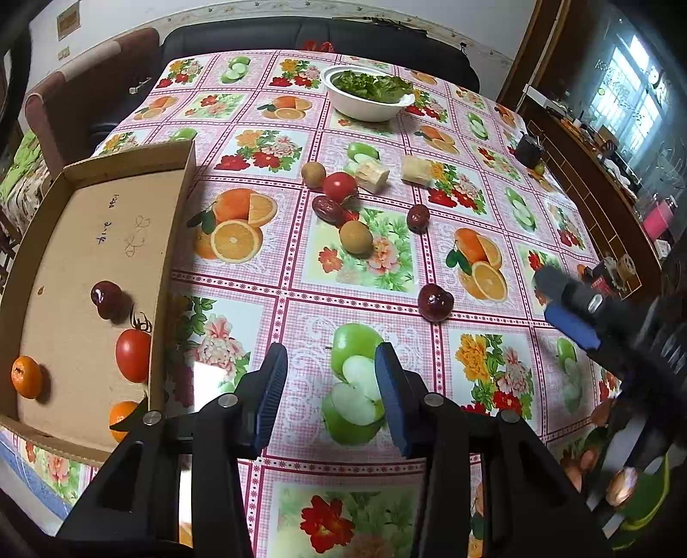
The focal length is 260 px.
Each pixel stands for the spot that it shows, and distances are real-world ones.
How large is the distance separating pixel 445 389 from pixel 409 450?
0.420 feet

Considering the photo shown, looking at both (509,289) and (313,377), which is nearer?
(313,377)

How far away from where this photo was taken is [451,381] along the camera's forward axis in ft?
0.58

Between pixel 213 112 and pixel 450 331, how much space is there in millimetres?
423

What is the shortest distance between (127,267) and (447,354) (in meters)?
0.27

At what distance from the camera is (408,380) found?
9.0 centimetres

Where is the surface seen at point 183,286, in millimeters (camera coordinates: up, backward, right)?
(-4, -184, -115)

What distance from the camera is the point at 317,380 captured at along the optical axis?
16.7 cm

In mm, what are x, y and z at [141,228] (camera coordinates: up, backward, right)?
(50, -199, -177)

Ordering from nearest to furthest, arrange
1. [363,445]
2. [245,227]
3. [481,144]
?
[363,445], [245,227], [481,144]

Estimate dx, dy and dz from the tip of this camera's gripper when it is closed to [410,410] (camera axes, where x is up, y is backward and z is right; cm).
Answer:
(-0.6, 5.6, 2.6)

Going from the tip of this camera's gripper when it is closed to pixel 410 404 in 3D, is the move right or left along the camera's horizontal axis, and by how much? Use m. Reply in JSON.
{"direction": "right", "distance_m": 0.027}

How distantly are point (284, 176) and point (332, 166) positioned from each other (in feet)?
0.18

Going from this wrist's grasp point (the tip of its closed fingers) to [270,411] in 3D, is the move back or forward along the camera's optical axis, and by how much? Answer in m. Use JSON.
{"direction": "back", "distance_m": 0.047}

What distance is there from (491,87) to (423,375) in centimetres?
180.9

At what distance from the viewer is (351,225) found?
0.697ft

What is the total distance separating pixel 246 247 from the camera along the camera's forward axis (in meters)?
0.21

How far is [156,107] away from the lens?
0.32 metres

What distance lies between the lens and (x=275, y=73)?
0.36 m

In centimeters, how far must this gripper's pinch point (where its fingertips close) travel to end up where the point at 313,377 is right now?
4.8

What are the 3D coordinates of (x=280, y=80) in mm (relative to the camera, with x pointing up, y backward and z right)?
(358, -365, -89)

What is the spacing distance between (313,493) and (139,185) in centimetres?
32.9

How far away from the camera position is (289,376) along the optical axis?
16.6cm

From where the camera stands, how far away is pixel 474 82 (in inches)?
40.80

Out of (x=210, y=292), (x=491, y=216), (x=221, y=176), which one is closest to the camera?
(x=210, y=292)

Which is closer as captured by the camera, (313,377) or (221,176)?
(313,377)

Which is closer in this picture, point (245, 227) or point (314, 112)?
point (245, 227)
